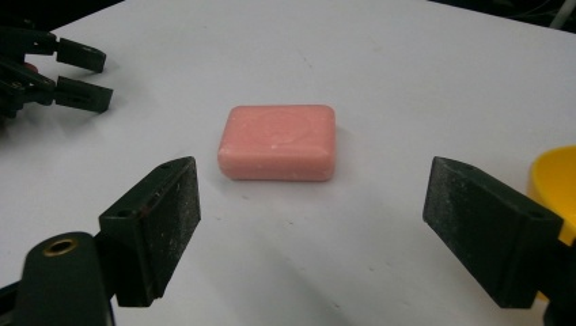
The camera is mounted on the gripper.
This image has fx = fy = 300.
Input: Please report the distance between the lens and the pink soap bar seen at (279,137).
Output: about 19.2 centimetres
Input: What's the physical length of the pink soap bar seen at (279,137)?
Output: about 7.4 centimetres
